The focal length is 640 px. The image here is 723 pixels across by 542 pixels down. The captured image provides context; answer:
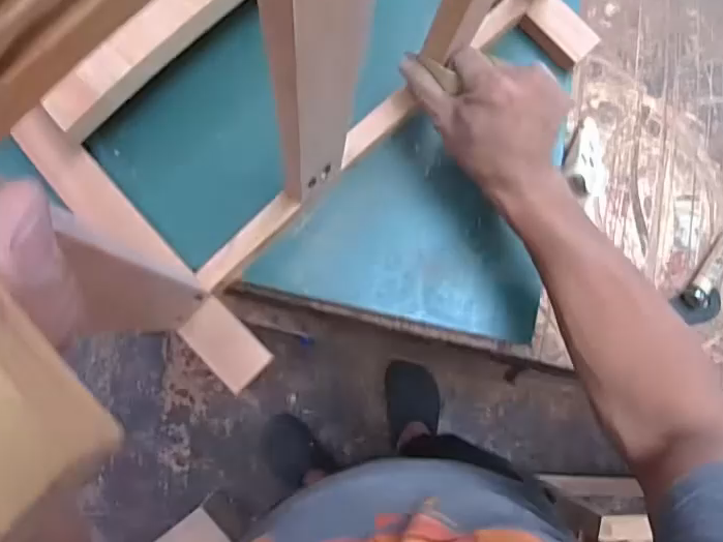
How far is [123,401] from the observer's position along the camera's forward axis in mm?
1354

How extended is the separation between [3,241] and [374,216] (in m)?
0.44

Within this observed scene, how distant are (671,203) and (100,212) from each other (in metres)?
0.54

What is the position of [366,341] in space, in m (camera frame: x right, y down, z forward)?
(0.010, 0.147, 1.326)

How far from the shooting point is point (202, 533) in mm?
1123

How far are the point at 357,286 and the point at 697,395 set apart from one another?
0.918 feet

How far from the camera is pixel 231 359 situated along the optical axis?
0.48 meters

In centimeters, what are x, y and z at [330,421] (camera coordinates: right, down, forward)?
(-6.6, 31.7, 132.0)

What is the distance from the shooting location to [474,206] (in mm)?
537

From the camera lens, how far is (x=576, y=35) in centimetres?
54.1

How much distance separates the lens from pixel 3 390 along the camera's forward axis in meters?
1.41

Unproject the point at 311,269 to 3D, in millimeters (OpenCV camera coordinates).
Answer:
(-40, -1, 521)

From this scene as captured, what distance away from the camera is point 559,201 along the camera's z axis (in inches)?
16.83

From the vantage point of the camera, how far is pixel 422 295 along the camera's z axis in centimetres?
52.5

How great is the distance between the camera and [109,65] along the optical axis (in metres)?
0.43
